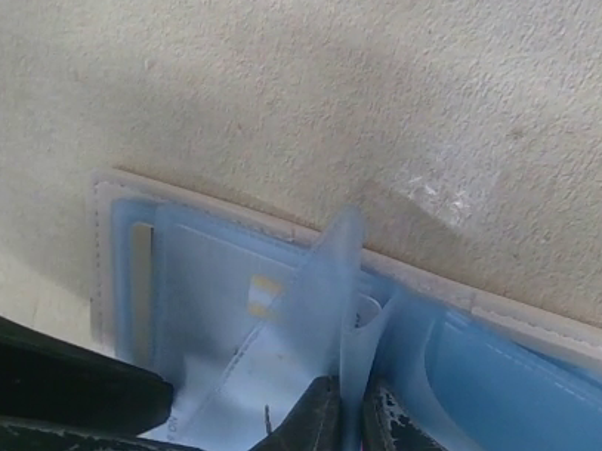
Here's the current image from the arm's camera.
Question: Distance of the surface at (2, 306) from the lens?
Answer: About 21.5 centimeters

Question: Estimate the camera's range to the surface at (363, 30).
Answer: About 12.5 centimeters

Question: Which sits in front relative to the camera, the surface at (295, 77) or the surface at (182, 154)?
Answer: The surface at (295, 77)

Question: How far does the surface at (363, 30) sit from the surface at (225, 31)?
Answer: About 3.2 centimeters

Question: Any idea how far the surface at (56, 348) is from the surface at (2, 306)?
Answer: About 8.4 centimeters

